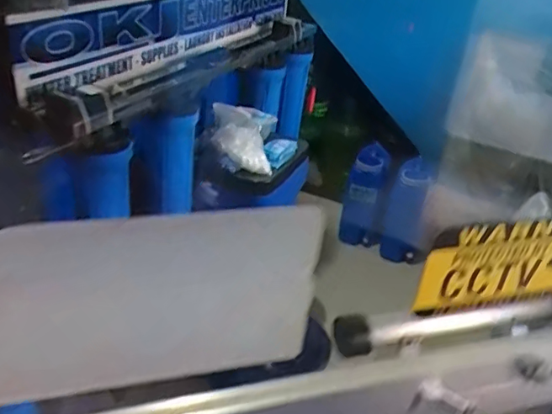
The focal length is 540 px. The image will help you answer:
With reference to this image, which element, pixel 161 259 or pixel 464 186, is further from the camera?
pixel 464 186

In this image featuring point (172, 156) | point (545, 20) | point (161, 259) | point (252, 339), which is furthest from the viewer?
point (545, 20)

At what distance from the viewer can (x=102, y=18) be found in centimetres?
106.3

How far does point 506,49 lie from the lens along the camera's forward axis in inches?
86.44

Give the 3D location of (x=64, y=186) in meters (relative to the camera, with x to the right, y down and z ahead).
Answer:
(-0.398, -0.039, 1.016)

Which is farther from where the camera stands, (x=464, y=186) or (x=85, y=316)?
(x=464, y=186)

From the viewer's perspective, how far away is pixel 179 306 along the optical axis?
16.26 inches

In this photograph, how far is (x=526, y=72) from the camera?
221.0 centimetres

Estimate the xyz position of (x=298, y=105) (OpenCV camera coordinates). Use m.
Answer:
(0.077, -0.350, 1.862)

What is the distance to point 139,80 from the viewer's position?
121.4cm

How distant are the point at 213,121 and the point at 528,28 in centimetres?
149.3

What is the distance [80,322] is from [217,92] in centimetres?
113.0

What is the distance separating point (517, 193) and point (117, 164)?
186.4cm

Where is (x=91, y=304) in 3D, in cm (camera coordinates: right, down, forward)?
(-13.4, 7.1, 39.3)

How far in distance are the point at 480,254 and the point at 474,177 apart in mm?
1993

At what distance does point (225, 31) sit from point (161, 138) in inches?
19.69

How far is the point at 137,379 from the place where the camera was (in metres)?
0.428

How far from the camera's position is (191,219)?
0.372m

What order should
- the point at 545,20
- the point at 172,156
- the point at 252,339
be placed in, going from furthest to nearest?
the point at 545,20 > the point at 172,156 > the point at 252,339

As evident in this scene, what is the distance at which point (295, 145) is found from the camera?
1482 mm

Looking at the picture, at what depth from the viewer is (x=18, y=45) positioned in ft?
2.939

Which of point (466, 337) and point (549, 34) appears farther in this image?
point (549, 34)

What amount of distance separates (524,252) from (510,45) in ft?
6.446
